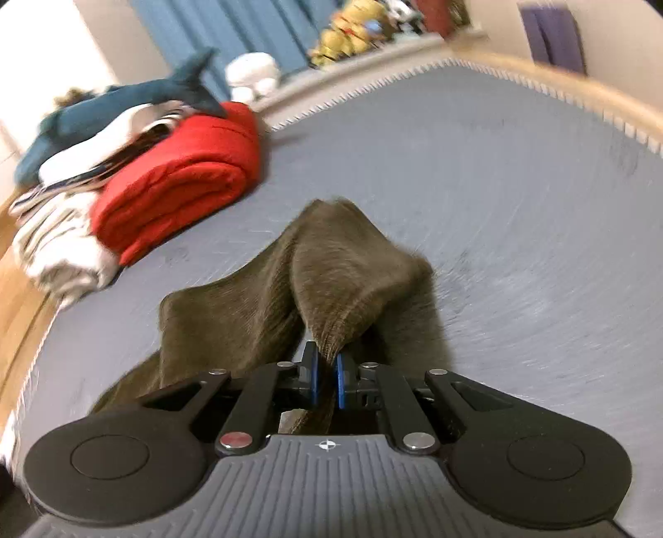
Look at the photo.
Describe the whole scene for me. A two-fingered black gripper pinches a crumpled brownish cloth over a wide grey surface with a pale trimmed edge. On the left is a stack of white and red folded textiles with a blue plush animal on top. More stuffed toys sit along a ledge at the back, near a blue curtain.
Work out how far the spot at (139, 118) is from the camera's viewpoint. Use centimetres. The z-distance from the camera to the spot at (139, 118) is 70.8 cm.
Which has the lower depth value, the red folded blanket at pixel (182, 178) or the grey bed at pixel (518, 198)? Between the red folded blanket at pixel (182, 178) and the grey bed at pixel (518, 198), the one that comes first in depth is the grey bed.
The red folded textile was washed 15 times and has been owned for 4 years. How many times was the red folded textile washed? It was washed 15 times.
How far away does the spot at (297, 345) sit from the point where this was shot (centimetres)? Judging by eye, the spot at (297, 345) is 31.6 cm from the camera.
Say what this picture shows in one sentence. A black gripper is holding a dark olive-brown cloth above a grey surface, with folded textiles and plush toys in the background.
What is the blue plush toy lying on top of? A pile of folded textiles.
